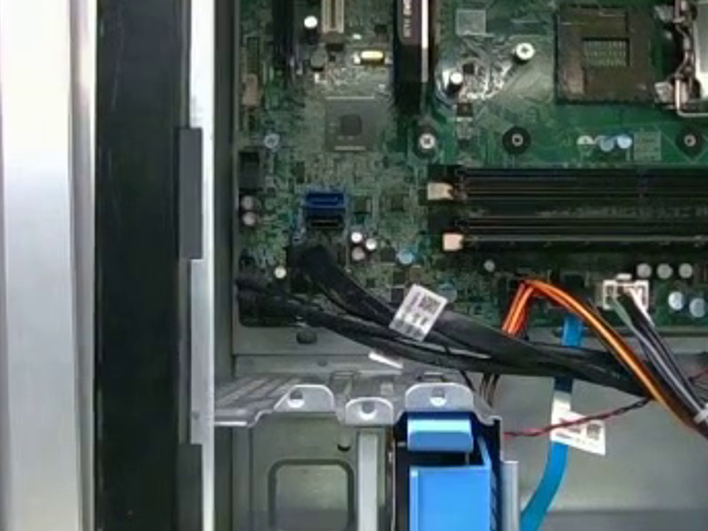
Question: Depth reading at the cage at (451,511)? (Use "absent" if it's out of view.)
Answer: 20.7 centimetres

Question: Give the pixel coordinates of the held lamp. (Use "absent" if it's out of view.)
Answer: absent

